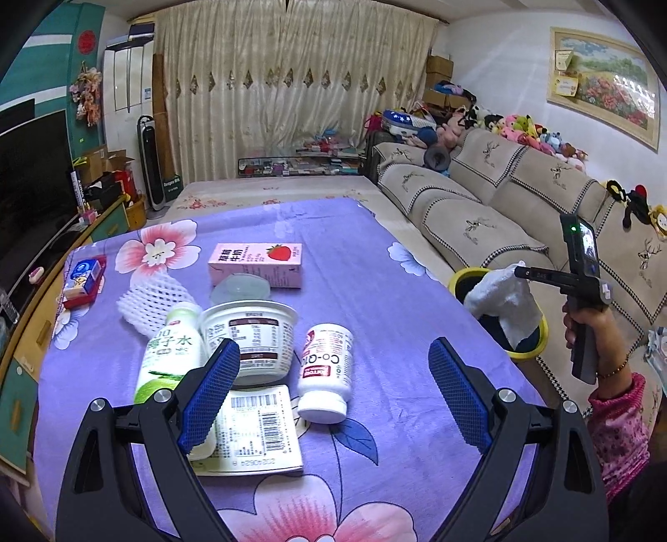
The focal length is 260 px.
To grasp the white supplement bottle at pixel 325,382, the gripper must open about 0.041 m.
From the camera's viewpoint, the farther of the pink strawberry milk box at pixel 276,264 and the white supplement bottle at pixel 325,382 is the pink strawberry milk box.
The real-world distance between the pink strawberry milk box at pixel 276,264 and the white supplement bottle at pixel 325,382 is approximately 0.167 m.
